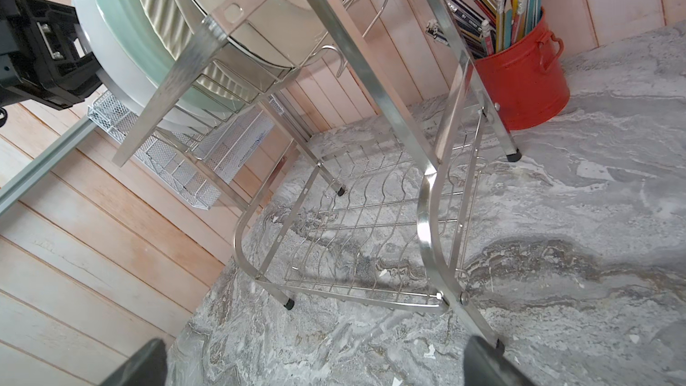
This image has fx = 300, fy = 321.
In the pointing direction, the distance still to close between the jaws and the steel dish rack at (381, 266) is 10.6 inches.
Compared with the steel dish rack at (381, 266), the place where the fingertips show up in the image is lower.
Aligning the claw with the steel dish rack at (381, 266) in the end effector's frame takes 3.9 inches right and 8.1 inches down.
